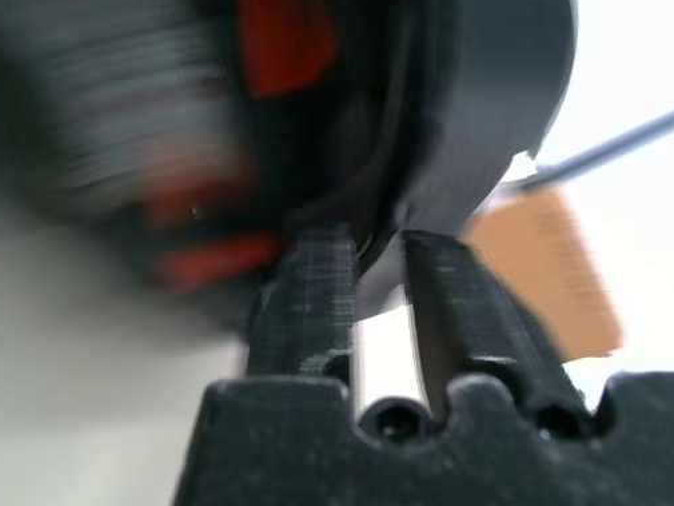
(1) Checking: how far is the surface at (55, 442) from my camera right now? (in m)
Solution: Close to 0.122 metres.
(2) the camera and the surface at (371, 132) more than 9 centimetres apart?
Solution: yes
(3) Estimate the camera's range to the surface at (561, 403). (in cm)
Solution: Around 6.5 centimetres.
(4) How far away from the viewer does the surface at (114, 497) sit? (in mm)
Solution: Close to 128 millimetres.
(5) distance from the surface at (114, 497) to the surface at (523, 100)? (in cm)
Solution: Around 13.2 centimetres, point to point.
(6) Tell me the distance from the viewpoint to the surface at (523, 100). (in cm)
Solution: Roughly 11.2 centimetres from the viewpoint.
